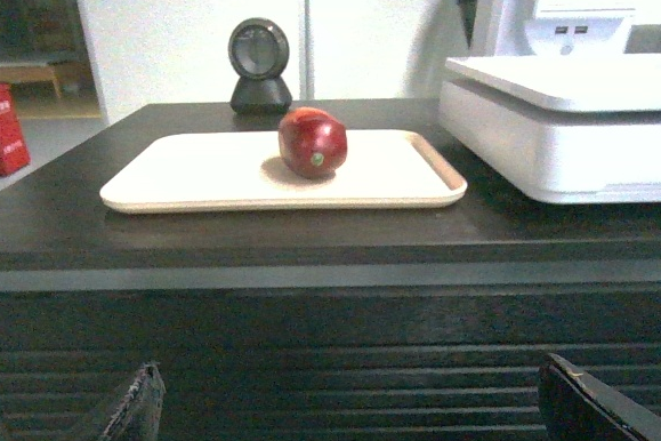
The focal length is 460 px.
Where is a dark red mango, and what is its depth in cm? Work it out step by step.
Position in the image: (312, 143)
Opposite edges: (279, 142), (347, 142)
Span in the image = 347 - 279 = 68 px
Physical span ≈ 6.3 cm
Distance from the camera = focal length × physical span / span in the image = 460 × 6.3 / 68 = 42.6 cm
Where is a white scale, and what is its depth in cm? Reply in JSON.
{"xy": [569, 134], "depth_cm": 30.5}
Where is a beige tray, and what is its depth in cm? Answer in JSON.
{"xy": [204, 174], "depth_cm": 45.7}
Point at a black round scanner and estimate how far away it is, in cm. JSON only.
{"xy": [262, 64], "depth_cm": 71.3}
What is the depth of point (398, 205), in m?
0.369
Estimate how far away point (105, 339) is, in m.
0.349
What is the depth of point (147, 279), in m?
0.337
